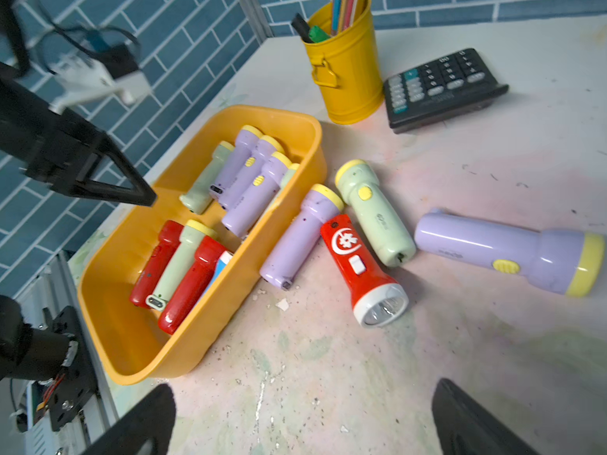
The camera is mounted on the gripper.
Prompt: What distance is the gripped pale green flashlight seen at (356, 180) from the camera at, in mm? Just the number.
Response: 295

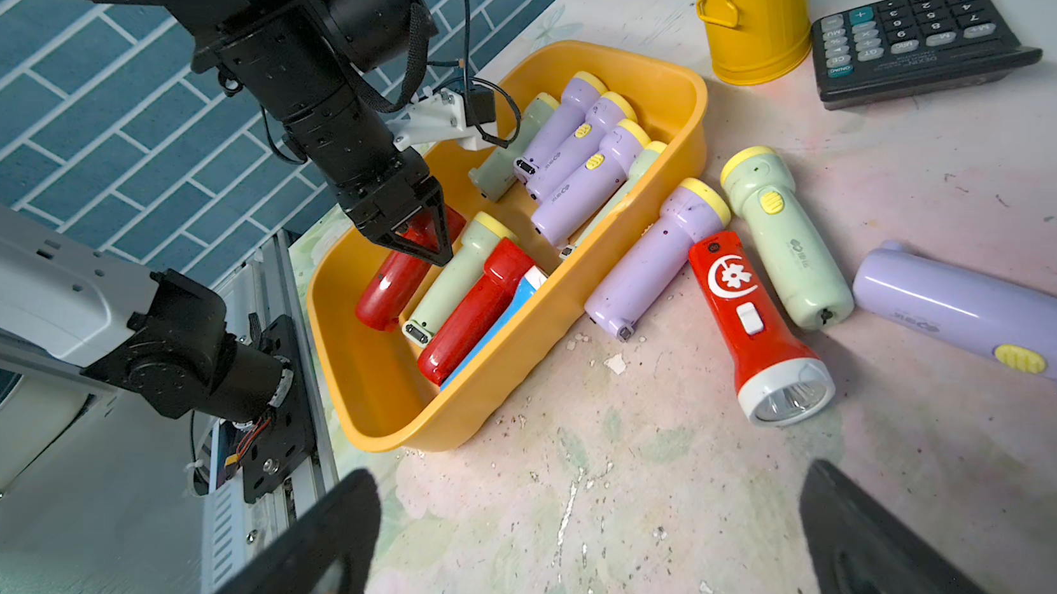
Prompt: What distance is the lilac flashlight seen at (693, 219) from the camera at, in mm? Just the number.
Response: 306

